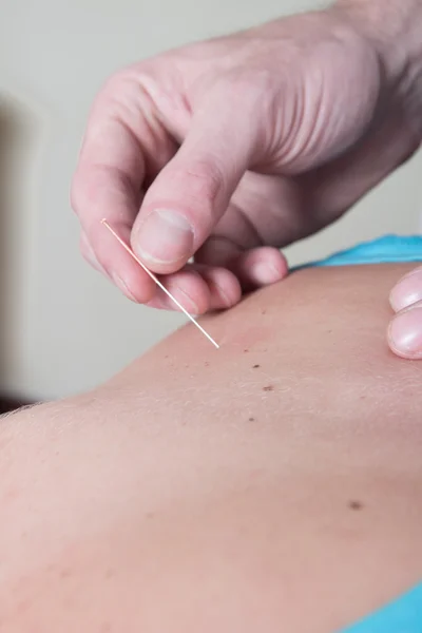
Q: How much distance separates the camera from the thin metal needle at 158,282? Reply in plain English.
A: It's roughly 11.4 inches from the lens.
Q: how long the thin metal needle at 158,282 is? Reply in plain English.
A: close to 2.0 inches
